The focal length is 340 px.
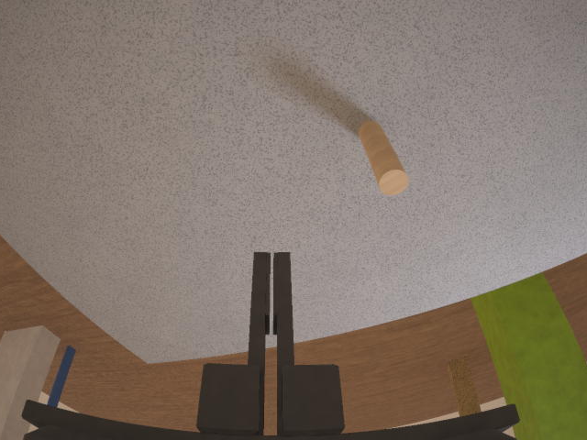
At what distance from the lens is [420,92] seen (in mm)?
219

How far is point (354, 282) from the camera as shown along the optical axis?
0.350 m

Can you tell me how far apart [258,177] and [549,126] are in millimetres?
254

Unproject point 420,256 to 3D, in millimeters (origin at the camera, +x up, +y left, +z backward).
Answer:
(-36, -127, -327)

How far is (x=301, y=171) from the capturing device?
26.1cm

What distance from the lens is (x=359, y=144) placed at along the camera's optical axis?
0.246m

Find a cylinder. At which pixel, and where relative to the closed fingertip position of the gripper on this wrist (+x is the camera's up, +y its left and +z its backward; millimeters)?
(382, 159), offset (51, -60, -77)

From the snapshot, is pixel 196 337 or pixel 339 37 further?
pixel 196 337

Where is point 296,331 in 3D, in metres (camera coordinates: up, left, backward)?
(-0.137, -0.005, -0.411)

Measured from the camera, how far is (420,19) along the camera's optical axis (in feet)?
0.608

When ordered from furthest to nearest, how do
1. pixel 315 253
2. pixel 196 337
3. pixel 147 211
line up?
pixel 196 337 → pixel 315 253 → pixel 147 211

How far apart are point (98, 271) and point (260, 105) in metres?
0.261

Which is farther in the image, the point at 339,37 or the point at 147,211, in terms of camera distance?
the point at 147,211

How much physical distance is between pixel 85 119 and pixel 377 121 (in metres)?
0.218

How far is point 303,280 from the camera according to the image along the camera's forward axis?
34.6cm

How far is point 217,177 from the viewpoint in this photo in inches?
10.33

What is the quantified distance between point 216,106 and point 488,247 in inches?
11.67

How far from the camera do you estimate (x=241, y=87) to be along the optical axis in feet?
0.708
